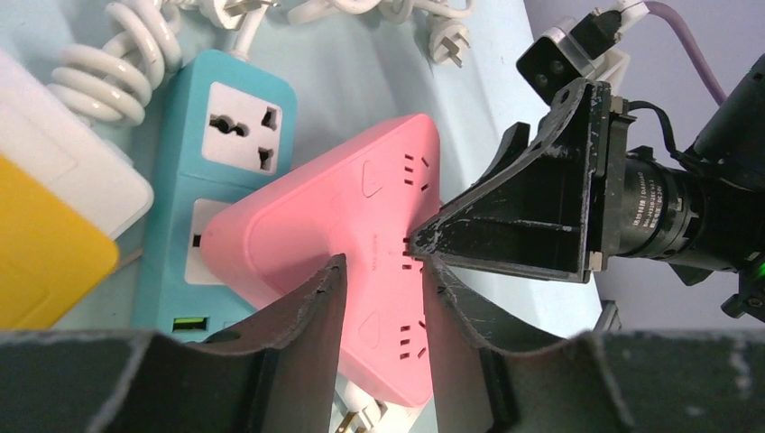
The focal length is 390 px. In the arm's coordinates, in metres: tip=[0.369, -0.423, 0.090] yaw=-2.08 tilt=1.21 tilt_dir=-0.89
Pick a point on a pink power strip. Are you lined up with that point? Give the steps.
Pink power strip: at (346, 205)
Where the gripper would land if lowered vertically: (274, 272)
Offset right in the image: about -0.005 m (measured in the arm's xy plane; from this camera angle, the point appears right of the landing spot)
Offset up in the image: about 0.025 m
Image right, in the arm's axes = (cos(yaw), sin(yaw)) = (cos(-2.08), sin(-2.08)) = (-0.487, -0.873)
Image up, in the arm's axes = (-sin(yaw), cos(yaw)) = (0.873, -0.487)
Move = offset right * image right + offset up * image up = -0.005 * (-0.487, -0.873) + 0.025 * (0.873, -0.487) = (0.024, -0.008) m
Target = tip + move = (0.369, -0.423) + (0.024, -0.008) = (0.393, -0.431) m
Length of the move = sqrt(0.024^2 + (-0.008)^2) = 0.025 m
Lined up (within 0.02 m)? 0.025 >= 0.02, so no
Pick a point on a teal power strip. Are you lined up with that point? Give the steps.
Teal power strip: at (224, 155)
Where the gripper would land if lowered vertically: (274, 272)
Offset right in the image: about -0.045 m
Offset up in the image: about 0.045 m
Image right, in the arm's axes = (cos(yaw), sin(yaw)) = (cos(-2.08), sin(-2.08)) = (-0.487, -0.873)
Image up, in the arm's axes = (-sin(yaw), cos(yaw)) = (0.873, -0.487)
Move = offset right * image right + offset up * image up = -0.045 * (-0.487, -0.873) + 0.045 * (0.873, -0.487) = (0.061, 0.017) m
Target = tip + move = (0.369, -0.423) + (0.061, 0.017) = (0.430, -0.406) m
Length of the move = sqrt(0.061^2 + 0.017^2) = 0.063 m
Lined up (within 0.02 m)? 0.063 >= 0.02, so no
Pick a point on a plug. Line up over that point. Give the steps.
Plug: at (450, 33)
Where the gripper would land if lowered vertically: (274, 272)
Offset right in the image: about 0.127 m
Offset up in the image: about 0.190 m
Image right, in the arm's axes = (cos(yaw), sin(yaw)) = (cos(-2.08), sin(-2.08)) = (-0.487, -0.873)
Image up, in the arm's axes = (-sin(yaw), cos(yaw)) = (0.873, -0.487)
Move = offset right * image right + offset up * image up = 0.127 * (-0.487, -0.873) + 0.190 * (0.873, -0.487) = (0.104, -0.203) m
Target = tip + move = (0.369, -0.423) + (0.104, -0.203) = (0.473, -0.626) m
Length of the move = sqrt(0.104^2 + (-0.203)^2) = 0.228 m
Already lined up (within 0.02 m)? 0.228 >= 0.02, so no
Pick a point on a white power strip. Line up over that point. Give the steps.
White power strip: at (54, 148)
Where the gripper would land if lowered vertically: (274, 272)
Offset right in the image: about -0.097 m
Offset up in the image: about 0.036 m
Image right, in the arm's axes = (cos(yaw), sin(yaw)) = (cos(-2.08), sin(-2.08)) = (-0.487, -0.873)
Image up, in the arm's axes = (-sin(yaw), cos(yaw)) = (0.873, -0.487)
Move = offset right * image right + offset up * image up = -0.097 * (-0.487, -0.873) + 0.036 * (0.873, -0.487) = (0.079, 0.067) m
Target = tip + move = (0.369, -0.423) + (0.079, 0.067) = (0.448, -0.356) m
Length of the move = sqrt(0.079^2 + 0.067^2) = 0.104 m
Already lined up (within 0.02 m)? 0.104 >= 0.02, so no
